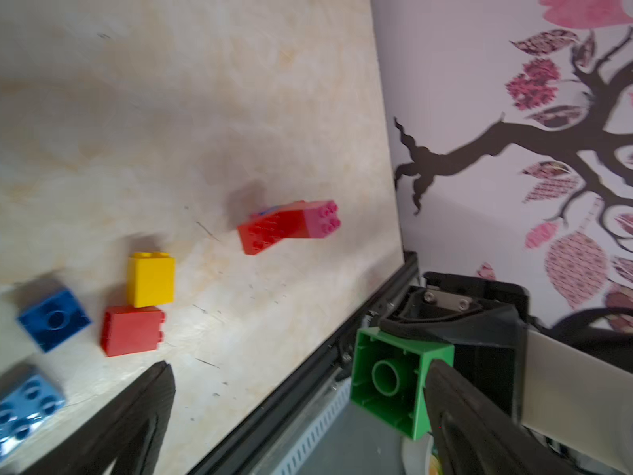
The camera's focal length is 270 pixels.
If the yellow brick at [151, 266] stays put and the blue brick at [56, 317] is nudged sideways toward it, is the blue brick at [56, 317] nudged left or right?
right
If a sideways scanning beam hits the blue brick at [56, 317] after the yellow brick at [151, 266], is it travelling toward the left or right?
left
